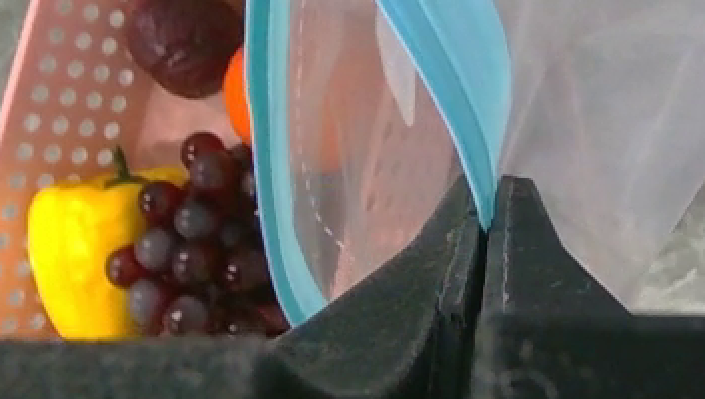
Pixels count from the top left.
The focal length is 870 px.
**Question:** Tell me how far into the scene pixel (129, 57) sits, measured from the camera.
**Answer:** 0.495 m

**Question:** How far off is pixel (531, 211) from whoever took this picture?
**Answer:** 0.120 m

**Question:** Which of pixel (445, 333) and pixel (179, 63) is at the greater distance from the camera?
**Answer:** Pixel (179, 63)

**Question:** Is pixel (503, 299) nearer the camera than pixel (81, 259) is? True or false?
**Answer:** True

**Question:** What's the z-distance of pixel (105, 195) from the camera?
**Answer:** 0.445 m

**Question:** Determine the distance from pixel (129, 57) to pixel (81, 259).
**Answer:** 0.115 m

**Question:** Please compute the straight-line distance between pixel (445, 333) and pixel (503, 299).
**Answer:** 0.009 m

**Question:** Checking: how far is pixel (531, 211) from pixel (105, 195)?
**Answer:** 0.353 m

